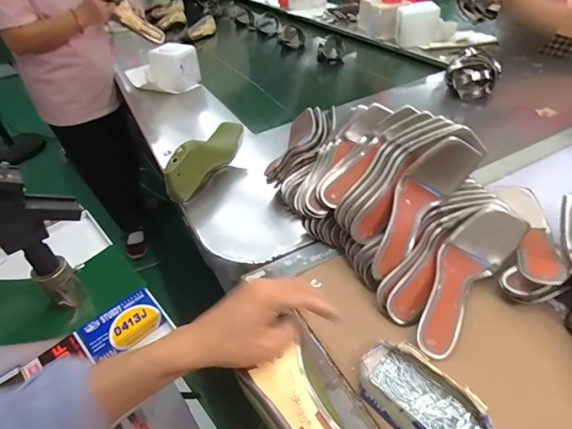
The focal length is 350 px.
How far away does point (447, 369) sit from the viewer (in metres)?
0.425

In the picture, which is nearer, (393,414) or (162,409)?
(393,414)

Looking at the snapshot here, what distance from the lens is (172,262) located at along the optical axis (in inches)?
58.70

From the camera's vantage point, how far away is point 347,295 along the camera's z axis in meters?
0.505

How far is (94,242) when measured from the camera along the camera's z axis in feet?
2.734

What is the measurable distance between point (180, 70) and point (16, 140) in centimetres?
166.6

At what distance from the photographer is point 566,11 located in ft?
3.492

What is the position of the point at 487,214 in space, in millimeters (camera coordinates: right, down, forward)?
(276, 1, 504)

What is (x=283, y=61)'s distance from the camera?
1536mm

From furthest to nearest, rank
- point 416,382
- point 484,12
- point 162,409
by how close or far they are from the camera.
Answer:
point 484,12 → point 162,409 → point 416,382

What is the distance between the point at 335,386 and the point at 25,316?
19.48 inches

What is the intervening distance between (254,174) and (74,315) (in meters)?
0.519

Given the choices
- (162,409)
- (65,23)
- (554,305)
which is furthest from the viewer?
(65,23)

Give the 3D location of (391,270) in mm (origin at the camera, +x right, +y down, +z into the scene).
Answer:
(141, 76, 483)

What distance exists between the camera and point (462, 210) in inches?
20.77

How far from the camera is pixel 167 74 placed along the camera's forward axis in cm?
107.8

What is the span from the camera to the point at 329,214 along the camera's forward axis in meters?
0.562

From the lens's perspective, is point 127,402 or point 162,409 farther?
point 162,409

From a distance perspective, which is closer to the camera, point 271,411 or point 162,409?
point 271,411

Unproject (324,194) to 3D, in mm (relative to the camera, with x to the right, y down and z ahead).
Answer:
(59, -31, 554)

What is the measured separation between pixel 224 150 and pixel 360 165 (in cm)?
30.3

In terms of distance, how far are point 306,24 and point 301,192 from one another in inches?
56.34

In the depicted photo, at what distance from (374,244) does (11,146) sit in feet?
8.019
